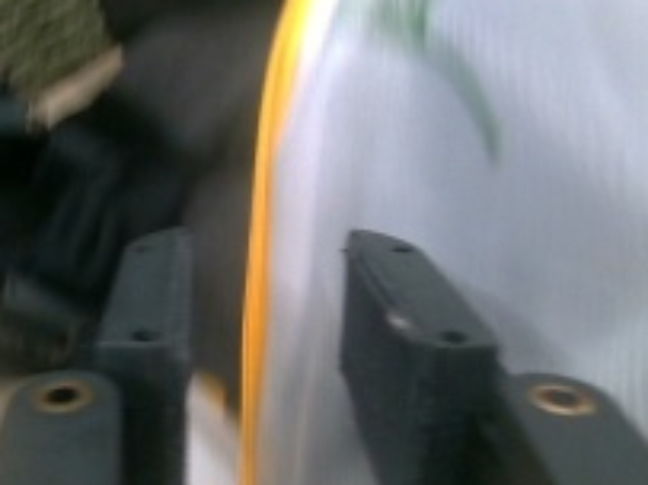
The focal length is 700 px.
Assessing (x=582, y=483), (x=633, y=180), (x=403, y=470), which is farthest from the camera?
(x=633, y=180)

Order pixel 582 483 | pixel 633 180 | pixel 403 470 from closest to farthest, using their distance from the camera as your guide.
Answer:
pixel 582 483 < pixel 403 470 < pixel 633 180

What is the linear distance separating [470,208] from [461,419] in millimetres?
83

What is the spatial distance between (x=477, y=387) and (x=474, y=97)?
0.094m

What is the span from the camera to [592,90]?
0.159 meters

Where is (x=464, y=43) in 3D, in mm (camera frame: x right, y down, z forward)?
(29, -43, 157)

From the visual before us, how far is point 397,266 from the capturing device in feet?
0.317

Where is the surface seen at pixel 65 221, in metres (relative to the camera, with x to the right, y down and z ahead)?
(-0.087, -0.007, 0.224)

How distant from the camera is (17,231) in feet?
0.715

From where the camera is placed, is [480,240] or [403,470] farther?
[480,240]

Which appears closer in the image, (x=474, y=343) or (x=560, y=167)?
(x=474, y=343)

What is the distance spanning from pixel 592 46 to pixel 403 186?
5.3 cm

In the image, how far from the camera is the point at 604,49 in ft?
0.532

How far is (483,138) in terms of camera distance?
0.157 metres

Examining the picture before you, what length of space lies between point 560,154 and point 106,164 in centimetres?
14.5

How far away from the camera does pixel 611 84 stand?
0.525 ft

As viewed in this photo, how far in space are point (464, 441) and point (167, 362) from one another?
34mm

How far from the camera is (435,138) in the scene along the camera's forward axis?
0.509 ft

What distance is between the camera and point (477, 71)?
0.158m

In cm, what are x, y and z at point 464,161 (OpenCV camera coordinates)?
(2.9, -1.8, 15.7)

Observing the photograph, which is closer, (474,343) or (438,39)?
(474,343)

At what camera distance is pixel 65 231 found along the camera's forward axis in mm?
223
